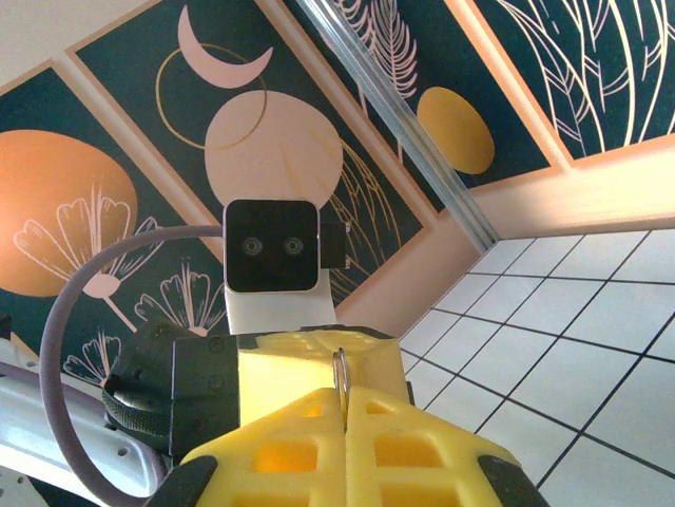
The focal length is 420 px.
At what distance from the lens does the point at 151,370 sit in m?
0.23

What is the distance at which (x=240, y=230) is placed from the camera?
0.18 meters

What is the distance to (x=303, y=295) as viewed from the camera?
190 millimetres

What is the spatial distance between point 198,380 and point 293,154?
65.8cm

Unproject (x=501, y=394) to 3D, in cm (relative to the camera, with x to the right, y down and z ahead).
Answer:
(19.0, 15.8, 48.0)

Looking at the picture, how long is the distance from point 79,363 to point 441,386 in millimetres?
567

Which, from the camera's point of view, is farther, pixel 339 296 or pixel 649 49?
pixel 339 296

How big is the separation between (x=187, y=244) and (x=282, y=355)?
0.65 m

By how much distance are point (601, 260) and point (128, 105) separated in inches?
30.01

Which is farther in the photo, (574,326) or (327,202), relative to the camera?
(327,202)

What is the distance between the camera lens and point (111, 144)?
0.68m

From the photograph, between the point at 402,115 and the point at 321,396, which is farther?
the point at 402,115

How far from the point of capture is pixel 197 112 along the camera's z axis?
725mm

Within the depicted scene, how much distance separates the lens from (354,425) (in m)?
0.07

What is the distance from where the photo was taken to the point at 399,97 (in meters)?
0.80

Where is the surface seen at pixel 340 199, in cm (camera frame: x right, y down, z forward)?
(0.6, -11.2, 79.9)

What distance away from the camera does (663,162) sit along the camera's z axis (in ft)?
1.61
